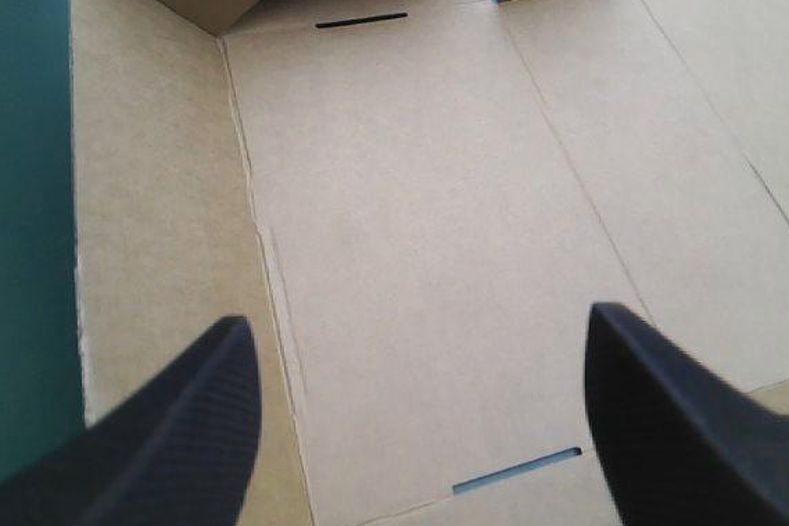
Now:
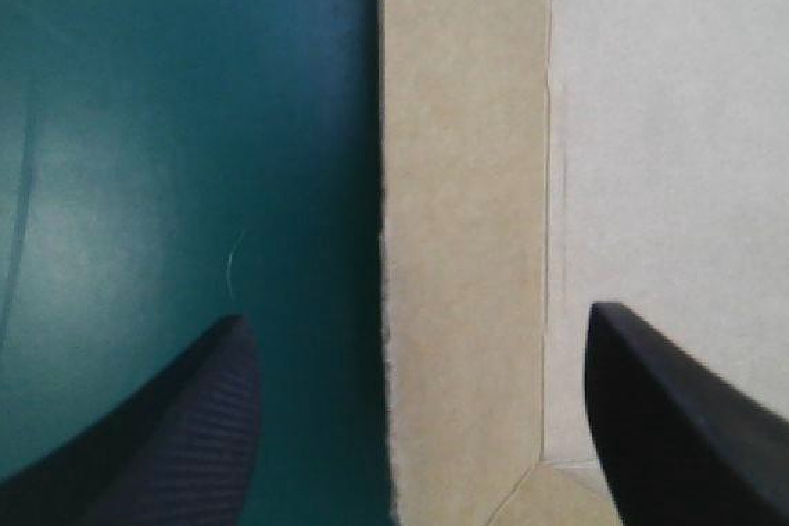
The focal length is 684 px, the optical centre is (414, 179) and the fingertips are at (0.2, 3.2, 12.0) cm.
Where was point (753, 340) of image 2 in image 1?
[472, 376]
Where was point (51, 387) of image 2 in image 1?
out of view
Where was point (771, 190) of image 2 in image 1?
[444, 263]
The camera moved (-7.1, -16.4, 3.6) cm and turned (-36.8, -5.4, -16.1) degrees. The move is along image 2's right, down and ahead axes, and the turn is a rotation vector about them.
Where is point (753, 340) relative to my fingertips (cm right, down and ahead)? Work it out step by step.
Same point in image 1: (472, 376)
Lens distortion: small
Without the rotation = (472, 376) rotated by (36.8, 5.4, 16.1) degrees = (547, -55)
Shift in y = -55 - 340 = -395 px
Pixels from centre = -55 - 179 = -234 px
Depth = (focal length * move down - pixels from centre * move ahead) / shift = (684 * (-16.4) - (-234) * 3.6) / (-395) = (-11217.6 - (-842.4)) / (-395) = -10375.2 / (-395) = 26.3 cm
Right of the camera: about 12.9 cm
Down from the camera: about 6.1 cm
From the fingertips = (right, down, depth) - fingertips = (12.9, 6.1, 26.3) - (0.2, 3.2, 12.0) = (12.7, 2.9, 14.3) cm
Between the fingers? no
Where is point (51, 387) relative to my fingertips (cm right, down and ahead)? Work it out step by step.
Same point in image 1: out of view, so can't triangulate
Depth by eye: about 24.7 cm
Right of the camera: about -12.9 cm
Down from the camera: about 7.4 cm
From the fingertips = (right, down, depth) - fingertips = (-12.9, 7.4, 24.7) - (0.2, 3.2, 12.0) = (-13.1, 4.2, 12.7) cm
Between the fingers? no
